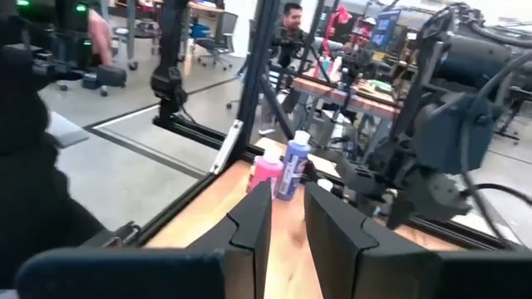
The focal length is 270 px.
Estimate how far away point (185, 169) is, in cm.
208.2
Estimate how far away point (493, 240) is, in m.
0.64
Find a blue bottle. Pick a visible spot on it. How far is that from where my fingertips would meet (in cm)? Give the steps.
Where the fingertips would meet: at (291, 193), depth ≈ 10.9 cm
Blue bottle: at (298, 149), depth ≈ 57.0 cm
Forward = object depth − fingertip depth = 57.0 − 10.9 = 46.1 cm
Right of the fingertips ≈ 5.9 cm
Down from the fingertips ≈ -1.5 cm
Total distance = √(forward² + right² + down²) = √(46.1² + 5.9² + (-1.5)²) = 46.5 cm
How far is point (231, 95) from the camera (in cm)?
394.7
